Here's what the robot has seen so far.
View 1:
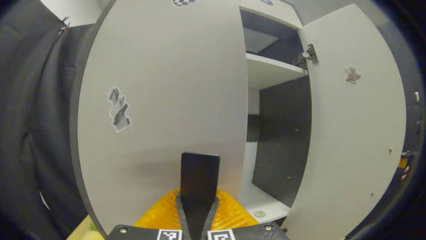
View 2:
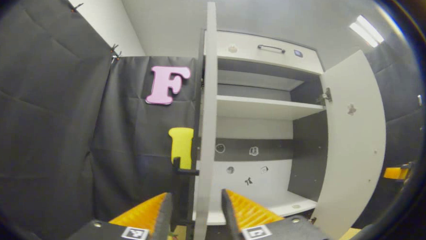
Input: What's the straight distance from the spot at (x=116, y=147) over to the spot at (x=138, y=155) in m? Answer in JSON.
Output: {"answer_m": 0.129}
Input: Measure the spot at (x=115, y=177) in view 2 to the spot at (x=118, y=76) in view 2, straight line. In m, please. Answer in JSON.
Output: {"answer_m": 0.630}
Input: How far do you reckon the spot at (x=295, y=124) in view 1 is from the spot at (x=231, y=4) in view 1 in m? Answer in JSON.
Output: {"answer_m": 0.352}
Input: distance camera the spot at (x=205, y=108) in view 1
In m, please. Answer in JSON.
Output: {"answer_m": 0.174}
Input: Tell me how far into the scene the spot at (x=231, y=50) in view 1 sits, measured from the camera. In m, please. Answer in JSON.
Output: {"answer_m": 0.189}
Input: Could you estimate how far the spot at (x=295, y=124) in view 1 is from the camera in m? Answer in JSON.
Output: {"answer_m": 0.371}
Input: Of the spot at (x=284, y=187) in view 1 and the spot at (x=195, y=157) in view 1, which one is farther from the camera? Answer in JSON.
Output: {"answer": "spot at (x=284, y=187) in view 1"}
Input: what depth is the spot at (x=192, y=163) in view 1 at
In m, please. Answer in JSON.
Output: {"answer_m": 0.117}
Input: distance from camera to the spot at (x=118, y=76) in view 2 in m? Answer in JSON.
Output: {"answer_m": 0.713}
